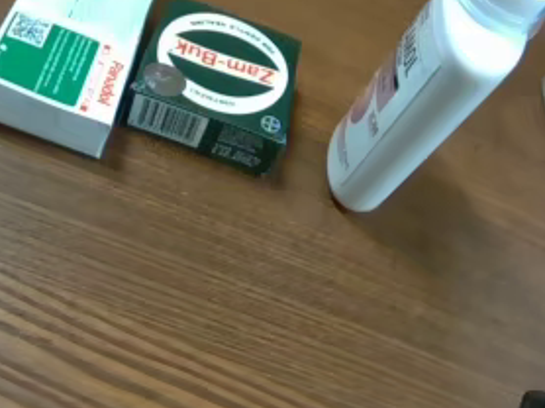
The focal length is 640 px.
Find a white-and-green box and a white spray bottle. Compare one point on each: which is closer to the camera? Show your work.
White-and-green box: at (57, 61), depth ≈ 23.6 cm
White spray bottle: at (463, 44), depth ≈ 20.0 cm
Depths: 20.0 < 23.6
Answer: white spray bottle
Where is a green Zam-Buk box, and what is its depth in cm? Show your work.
Pixel: (214, 81)
Opposite edges: (145, 56), (291, 112)
Size in pixels = sqrt((291 - 145)^2 + (112 - 56)^2) = 156 px
Real size ≈ 6.3 cm
Depth = focal length * real size / size in pixels = 640 * 6.3 / 156 = 25.8 cm
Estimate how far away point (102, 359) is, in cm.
21.0
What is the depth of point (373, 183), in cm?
25.3
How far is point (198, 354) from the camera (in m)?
0.221
